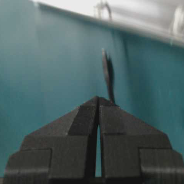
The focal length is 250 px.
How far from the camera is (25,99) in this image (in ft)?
1.375

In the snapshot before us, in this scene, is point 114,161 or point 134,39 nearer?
point 114,161

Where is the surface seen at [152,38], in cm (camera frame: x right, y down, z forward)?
(8.9, -8.0, 37.0)

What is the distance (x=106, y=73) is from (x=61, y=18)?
0.131 metres

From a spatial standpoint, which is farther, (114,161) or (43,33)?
(43,33)

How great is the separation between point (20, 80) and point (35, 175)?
0.378m

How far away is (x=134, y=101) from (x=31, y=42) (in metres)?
0.207

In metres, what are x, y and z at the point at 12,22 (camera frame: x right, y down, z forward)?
(-0.145, -0.126, 0.461)

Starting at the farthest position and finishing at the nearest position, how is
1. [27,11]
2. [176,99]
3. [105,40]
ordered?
[27,11], [105,40], [176,99]

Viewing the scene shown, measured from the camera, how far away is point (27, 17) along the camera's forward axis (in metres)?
0.449

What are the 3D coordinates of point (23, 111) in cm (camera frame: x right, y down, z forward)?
(-11.2, 3.3, 41.6)

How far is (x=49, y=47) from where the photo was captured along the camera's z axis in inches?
16.66

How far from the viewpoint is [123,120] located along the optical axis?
0.103m

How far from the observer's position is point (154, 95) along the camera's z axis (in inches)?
13.91

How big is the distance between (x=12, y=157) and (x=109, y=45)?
0.332 metres

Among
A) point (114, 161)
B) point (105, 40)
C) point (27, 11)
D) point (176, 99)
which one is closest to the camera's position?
point (114, 161)

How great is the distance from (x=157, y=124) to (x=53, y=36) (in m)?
0.224

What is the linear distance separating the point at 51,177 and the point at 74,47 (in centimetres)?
35.4

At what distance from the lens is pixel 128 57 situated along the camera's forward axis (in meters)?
0.375

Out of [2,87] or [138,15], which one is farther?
[2,87]

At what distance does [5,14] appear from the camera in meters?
0.469

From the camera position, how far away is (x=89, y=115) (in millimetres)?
112

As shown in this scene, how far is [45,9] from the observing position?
1.434ft
